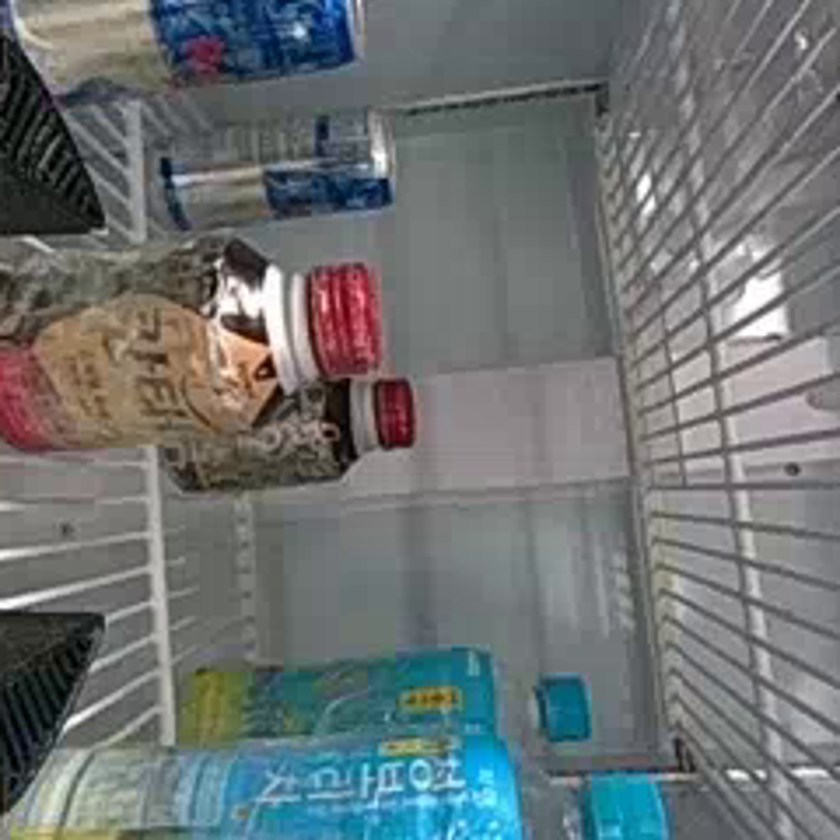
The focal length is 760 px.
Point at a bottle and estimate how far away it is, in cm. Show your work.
Location: (134, 348)
Opposite edges: (160, 245), (182, 439)
Apparent span = sqrt((182 - 160)**2 + (439 - 245)**2) = 195 px
Actual span ~ 6.2 cm
Depth = focal length * actual span / apparent span = 760 * 6.2 / 195 = 24.2 cm
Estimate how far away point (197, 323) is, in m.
0.224
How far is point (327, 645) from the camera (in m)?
0.552
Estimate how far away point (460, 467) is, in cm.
53.2
